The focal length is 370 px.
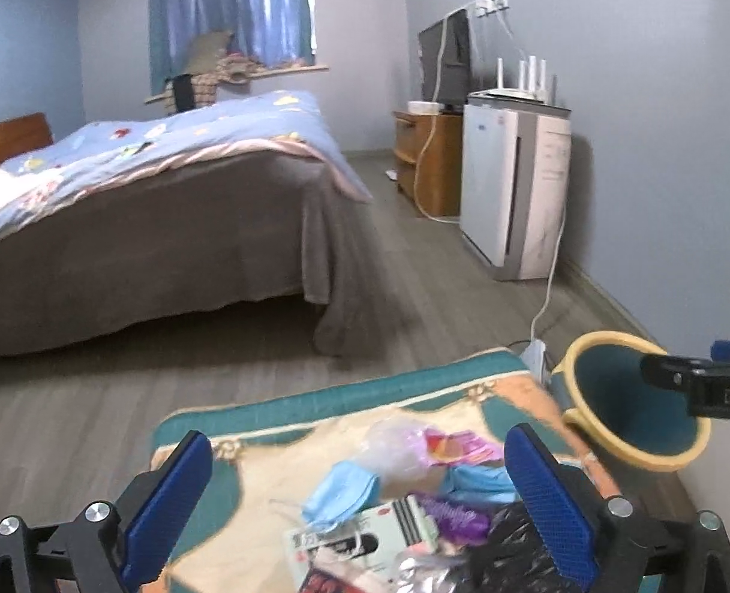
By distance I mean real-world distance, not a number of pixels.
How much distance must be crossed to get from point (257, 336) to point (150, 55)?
3116mm

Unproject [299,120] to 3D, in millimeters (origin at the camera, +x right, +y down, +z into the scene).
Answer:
(-167, -457, 866)

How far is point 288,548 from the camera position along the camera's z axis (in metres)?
0.27

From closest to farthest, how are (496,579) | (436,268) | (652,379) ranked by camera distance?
(652,379)
(496,579)
(436,268)

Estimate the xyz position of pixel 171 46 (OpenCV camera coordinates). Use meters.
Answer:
(-1.854, -2.502, 2.628)

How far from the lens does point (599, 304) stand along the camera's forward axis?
3.285ft

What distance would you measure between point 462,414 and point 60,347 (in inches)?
49.80

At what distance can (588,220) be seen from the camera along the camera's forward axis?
1.02 meters

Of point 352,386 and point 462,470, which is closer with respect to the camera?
point 462,470

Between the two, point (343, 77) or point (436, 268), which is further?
point (343, 77)

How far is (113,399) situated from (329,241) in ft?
2.23

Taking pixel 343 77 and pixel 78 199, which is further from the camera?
pixel 343 77

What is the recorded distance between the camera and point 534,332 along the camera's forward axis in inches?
37.28

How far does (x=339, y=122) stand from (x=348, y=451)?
314.9 cm

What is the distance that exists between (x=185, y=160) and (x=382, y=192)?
5.045 ft

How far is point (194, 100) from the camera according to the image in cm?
261.4

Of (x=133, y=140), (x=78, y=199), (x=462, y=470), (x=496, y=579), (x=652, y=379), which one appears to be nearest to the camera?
(x=652, y=379)

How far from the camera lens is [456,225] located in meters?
1.65

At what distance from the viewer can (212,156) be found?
0.73 meters

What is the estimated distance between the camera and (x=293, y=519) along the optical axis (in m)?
0.32

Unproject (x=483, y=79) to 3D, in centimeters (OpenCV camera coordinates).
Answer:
(51.0, -95.7, 135.4)

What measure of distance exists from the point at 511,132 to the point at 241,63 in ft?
9.18

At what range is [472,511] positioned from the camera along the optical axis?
0.969ft
